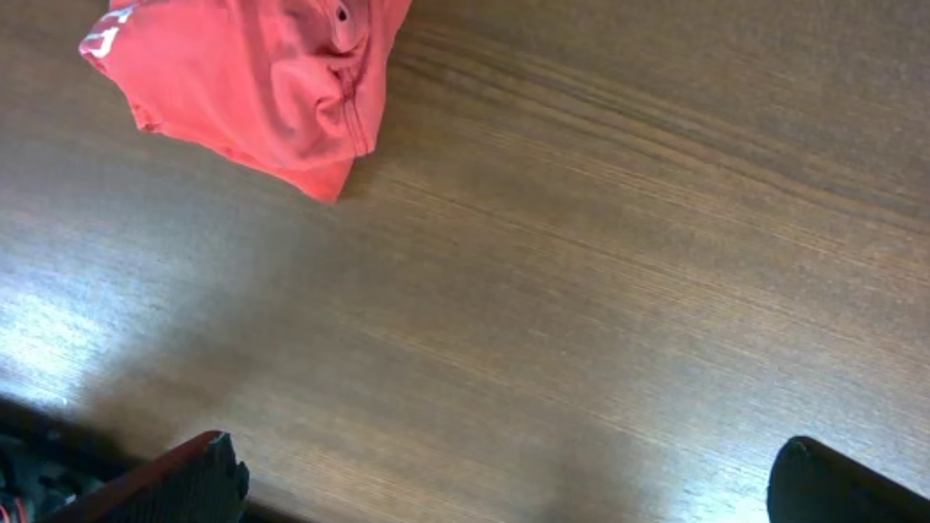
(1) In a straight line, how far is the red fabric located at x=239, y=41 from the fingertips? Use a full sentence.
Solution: From the end effector fingertips to the red fabric located at x=239, y=41 it is 32.4 cm.
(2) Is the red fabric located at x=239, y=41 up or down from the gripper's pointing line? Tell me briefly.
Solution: Move the gripper up.
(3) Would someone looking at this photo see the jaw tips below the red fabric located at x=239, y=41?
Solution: Yes.
